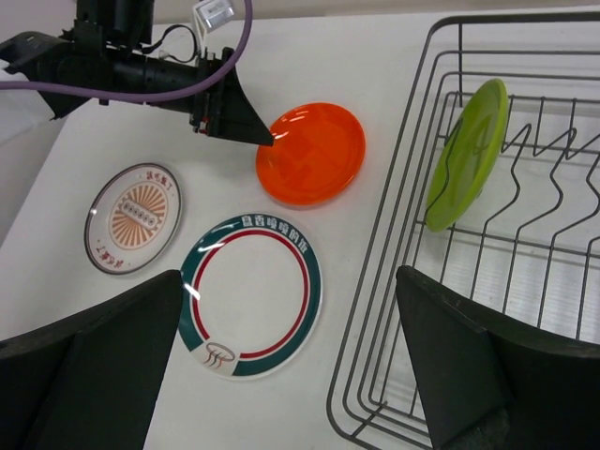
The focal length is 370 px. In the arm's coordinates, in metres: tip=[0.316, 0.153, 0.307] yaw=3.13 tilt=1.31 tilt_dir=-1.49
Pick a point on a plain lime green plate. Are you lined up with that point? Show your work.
Plain lime green plate: pixel (473, 144)
Going straight down, the gripper lands at: (383, 346)
Offset right in the picture ≈ 0.110 m
Offset up in the picture ≈ 0.159 m
Picture right, in the arm's axes = (cos(yaw), sin(yaw)) = (cos(3.13), sin(3.13)) = (-1.000, 0.012)
Picture up, in the arm's axes = (-sin(yaw), cos(yaw)) = (-0.012, -1.000)
Move = offset right * picture right + offset up * picture up = 0.110 * (-1.000, 0.012) + 0.159 * (-0.012, -1.000) = (-0.112, -0.158) m
New position = tip + move = (0.316, 0.153) + (-0.112, -0.158) = (0.204, -0.005) m
Length of the move = sqrt((-0.112)^2 + (-0.158)^2) = 0.194 m
Lined up (within 0.02 m)? 0.194 >= 0.02, so no
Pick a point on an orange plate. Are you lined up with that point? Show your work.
Orange plate: pixel (315, 157)
Going straight down, the gripper lands at: (383, 346)
Offset right in the picture ≈ -0.065 m
Offset up in the picture ≈ 0.244 m
Picture right, in the arm's axes = (cos(yaw), sin(yaw)) = (cos(3.13), sin(3.13)) = (-1.000, 0.012)
Picture up, in the arm's axes = (-sin(yaw), cos(yaw)) = (-0.012, -1.000)
Move = offset right * picture right + offset up * picture up = -0.065 * (-1.000, 0.012) + 0.244 * (-0.012, -1.000) = (0.062, -0.245) m
New position = tip + move = (0.316, 0.153) + (0.062, -0.245) = (0.378, -0.092) m
Length of the move = sqrt(0.062^2 + (-0.245)^2) = 0.253 m
Lined up (within 0.02 m)? 0.253 >= 0.02, so no
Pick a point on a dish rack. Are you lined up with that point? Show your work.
Dish rack: pixel (521, 252)
Going straight down, the gripper lands at: (383, 346)
Offset right in the picture ≈ 0.150 m
Offset up in the picture ≈ 0.086 m
Picture right, in the arm's axes = (cos(yaw), sin(yaw)) = (cos(3.13), sin(3.13)) = (-1.000, 0.012)
Picture up, in the arm's axes = (-sin(yaw), cos(yaw)) = (-0.012, -1.000)
Move = offset right * picture right + offset up * picture up = 0.150 * (-1.000, 0.012) + 0.086 * (-0.012, -1.000) = (-0.151, -0.084) m
New position = tip + move = (0.316, 0.153) + (-0.151, -0.084) = (0.165, 0.069) m
Length of the move = sqrt((-0.151)^2 + (-0.084)^2) = 0.173 m
Lined up (within 0.02 m)? 0.173 >= 0.02, so no
